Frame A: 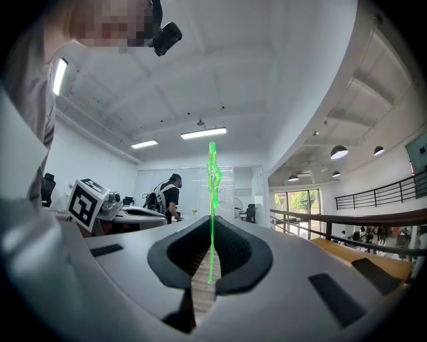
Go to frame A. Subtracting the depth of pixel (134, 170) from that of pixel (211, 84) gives -2.17 meters.
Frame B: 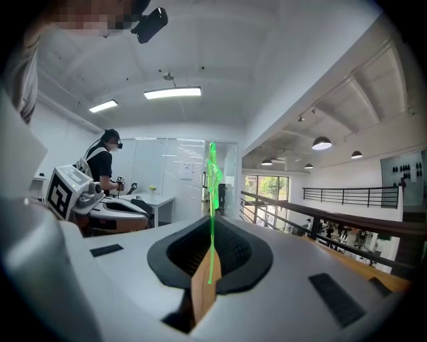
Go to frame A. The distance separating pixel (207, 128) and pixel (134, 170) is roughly 4.06 meters.
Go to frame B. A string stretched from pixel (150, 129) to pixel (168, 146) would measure 0.91 meters.
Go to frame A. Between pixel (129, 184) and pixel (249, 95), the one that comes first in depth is pixel (249, 95).
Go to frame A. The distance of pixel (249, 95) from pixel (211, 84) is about 1.02 meters.
